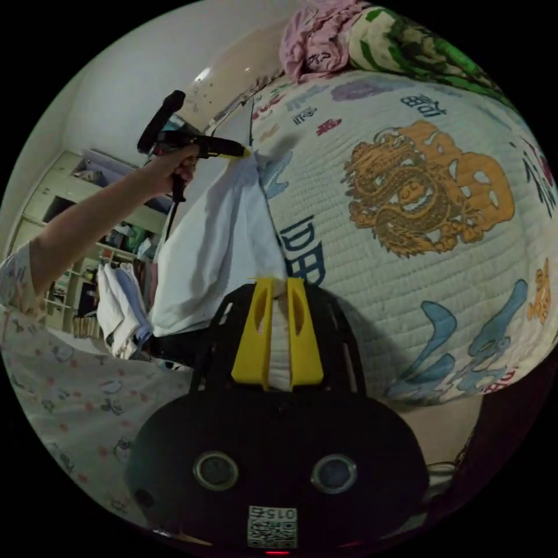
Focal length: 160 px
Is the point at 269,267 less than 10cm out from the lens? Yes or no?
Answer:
No
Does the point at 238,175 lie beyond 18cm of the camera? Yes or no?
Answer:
Yes
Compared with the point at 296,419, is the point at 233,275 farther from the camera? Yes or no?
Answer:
Yes
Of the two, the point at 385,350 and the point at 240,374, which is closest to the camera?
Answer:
point at 240,374
